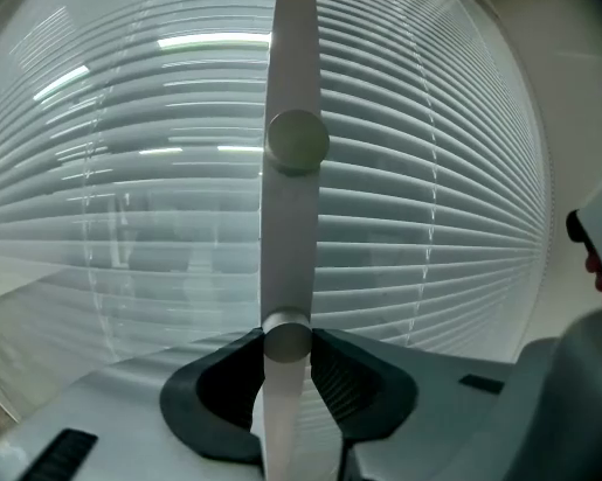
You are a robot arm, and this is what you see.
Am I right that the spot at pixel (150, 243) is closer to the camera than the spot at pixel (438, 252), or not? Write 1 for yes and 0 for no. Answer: 1
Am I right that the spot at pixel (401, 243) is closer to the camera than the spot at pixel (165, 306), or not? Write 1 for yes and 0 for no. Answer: 0
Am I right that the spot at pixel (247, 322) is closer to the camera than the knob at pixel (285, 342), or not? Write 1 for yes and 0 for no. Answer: 0
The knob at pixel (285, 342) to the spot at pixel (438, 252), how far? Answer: Looks like 20.9 centimeters.
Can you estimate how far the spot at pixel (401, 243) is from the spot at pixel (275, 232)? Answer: Just about 14.0 centimeters.
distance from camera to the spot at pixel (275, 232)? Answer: About 9.8 centimeters.
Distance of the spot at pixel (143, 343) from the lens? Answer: 10.9 centimeters from the camera.
